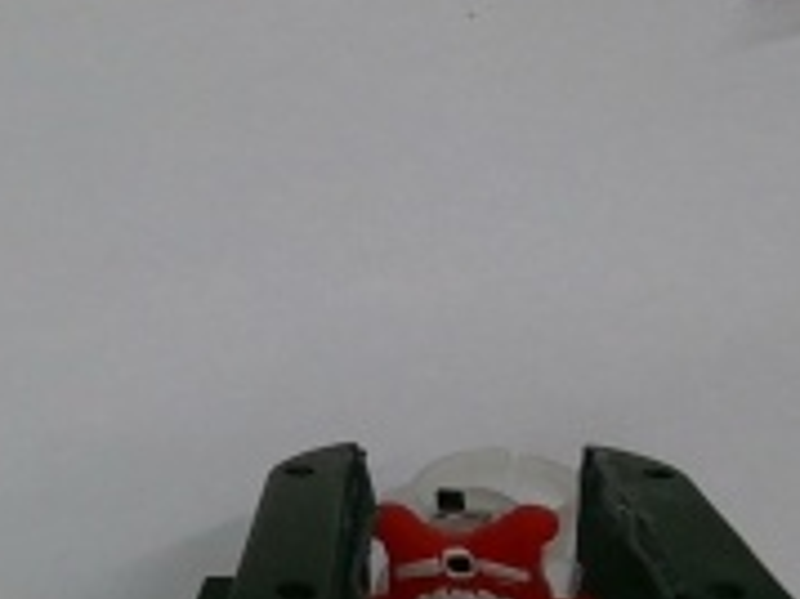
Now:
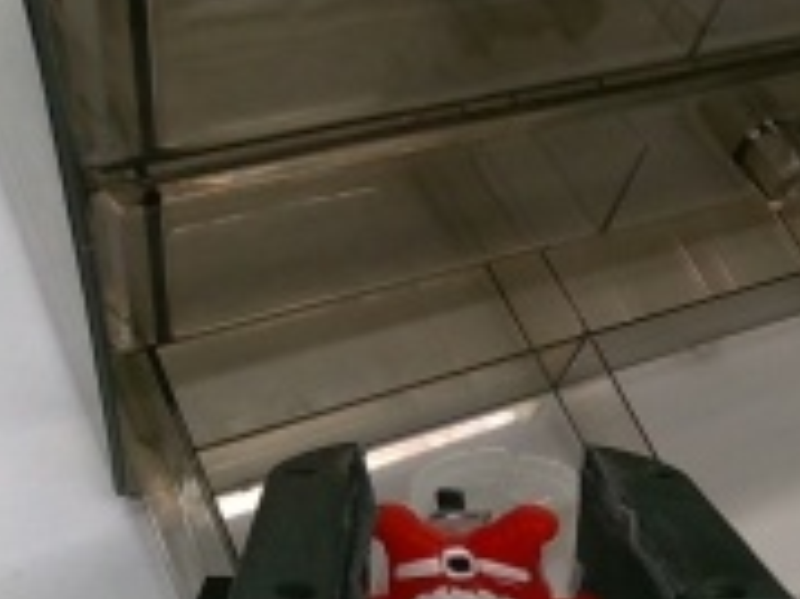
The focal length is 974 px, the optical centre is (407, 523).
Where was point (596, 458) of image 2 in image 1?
on the gripper
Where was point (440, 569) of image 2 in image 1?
moved
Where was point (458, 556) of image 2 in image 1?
moved
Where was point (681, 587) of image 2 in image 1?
on the gripper
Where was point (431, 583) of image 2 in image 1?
moved
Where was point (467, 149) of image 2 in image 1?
out of view
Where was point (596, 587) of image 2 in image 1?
on the gripper
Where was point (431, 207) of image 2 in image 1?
out of view
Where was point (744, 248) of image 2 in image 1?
out of view
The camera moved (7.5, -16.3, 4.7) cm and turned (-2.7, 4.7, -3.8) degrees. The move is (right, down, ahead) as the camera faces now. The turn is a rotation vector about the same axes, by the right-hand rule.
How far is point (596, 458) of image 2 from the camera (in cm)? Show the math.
In image 1: it moves with the camera, so can't triangulate
Estimated depth ≈ 10.4 cm
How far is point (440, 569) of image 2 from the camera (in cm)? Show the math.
In image 1: it moved, so can't triangulate
Estimated depth ≈ 9.5 cm
